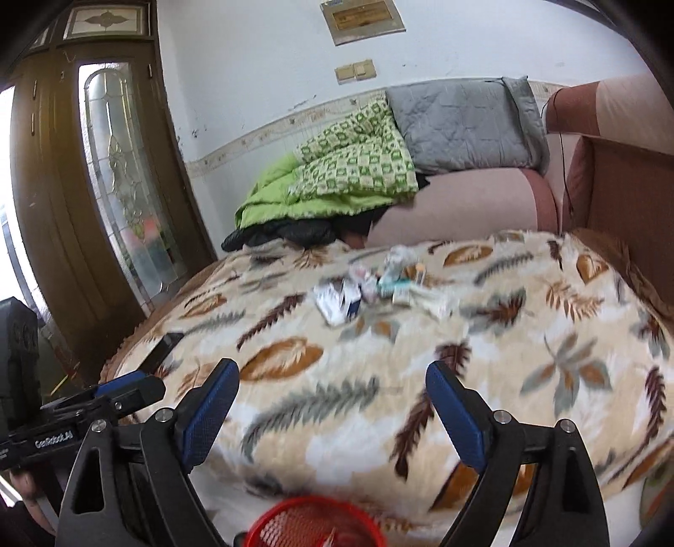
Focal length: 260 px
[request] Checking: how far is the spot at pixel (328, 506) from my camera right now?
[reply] Approx. 27.9 cm.
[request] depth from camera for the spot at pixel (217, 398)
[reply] Approx. 8.8 cm.
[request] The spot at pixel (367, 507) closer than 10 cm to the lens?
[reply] No.
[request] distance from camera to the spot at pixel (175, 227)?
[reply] Approx. 118.5 cm.
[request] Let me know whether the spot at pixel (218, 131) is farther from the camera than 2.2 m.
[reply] No.
